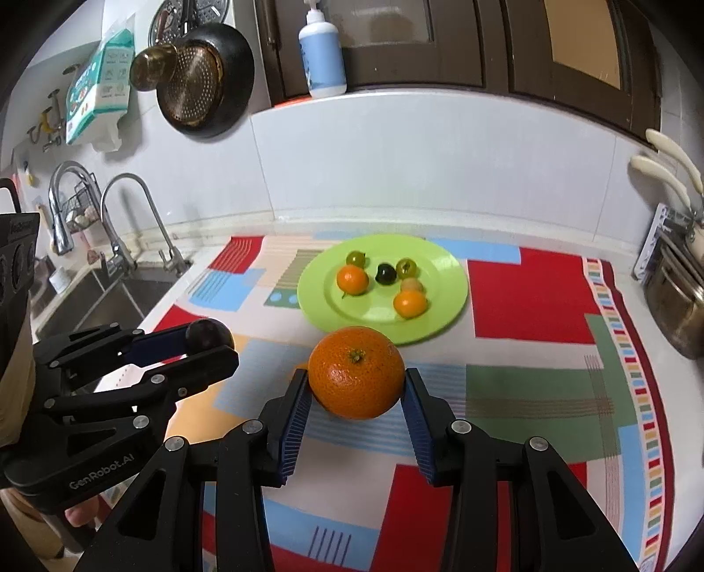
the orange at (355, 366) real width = 4cm
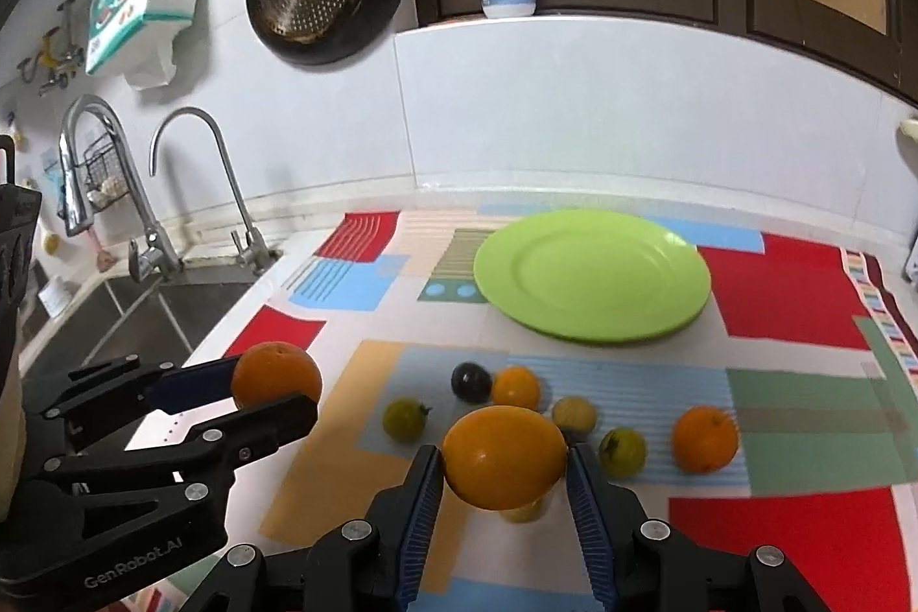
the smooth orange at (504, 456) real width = 3cm
